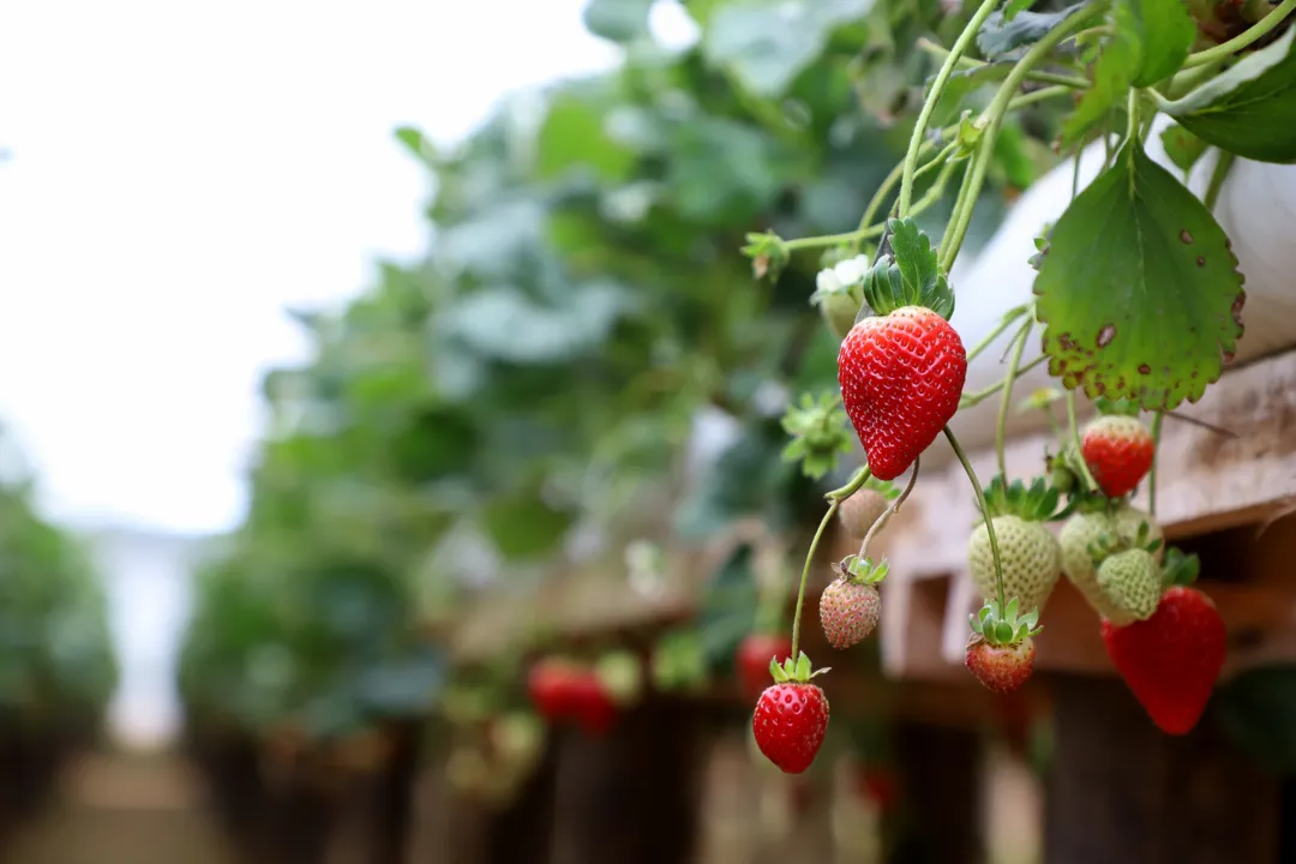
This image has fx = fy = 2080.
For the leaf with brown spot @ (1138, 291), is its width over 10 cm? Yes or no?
No
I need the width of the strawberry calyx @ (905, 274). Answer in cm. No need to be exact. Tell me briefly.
roughly 2 cm
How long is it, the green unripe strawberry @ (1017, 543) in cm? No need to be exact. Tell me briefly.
3 cm or so.
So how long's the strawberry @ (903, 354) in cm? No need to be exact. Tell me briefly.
Around 6 cm, longest side.
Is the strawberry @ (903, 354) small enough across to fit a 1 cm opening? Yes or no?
No
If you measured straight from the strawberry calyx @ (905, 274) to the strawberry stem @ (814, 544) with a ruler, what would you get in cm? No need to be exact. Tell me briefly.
Looks like 6 cm.
